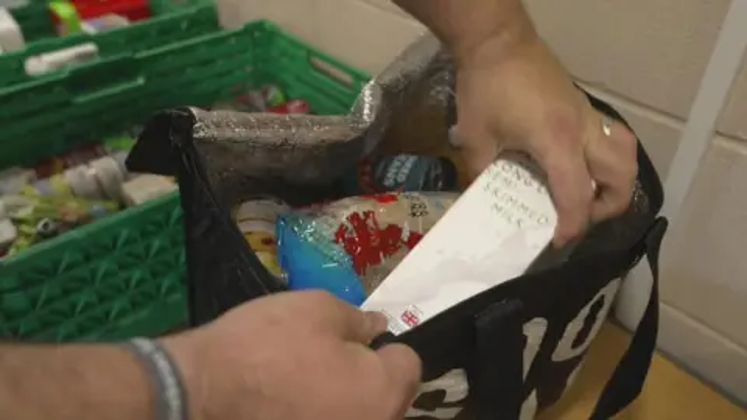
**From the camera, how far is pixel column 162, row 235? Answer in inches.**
45.8in.

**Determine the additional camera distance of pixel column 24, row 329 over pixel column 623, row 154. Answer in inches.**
6.6in.

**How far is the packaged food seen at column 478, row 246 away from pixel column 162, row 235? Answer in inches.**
15.3in.

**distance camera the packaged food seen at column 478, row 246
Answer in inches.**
35.6in.

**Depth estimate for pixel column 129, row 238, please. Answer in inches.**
44.9in.

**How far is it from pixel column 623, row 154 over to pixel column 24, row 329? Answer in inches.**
22.8in.

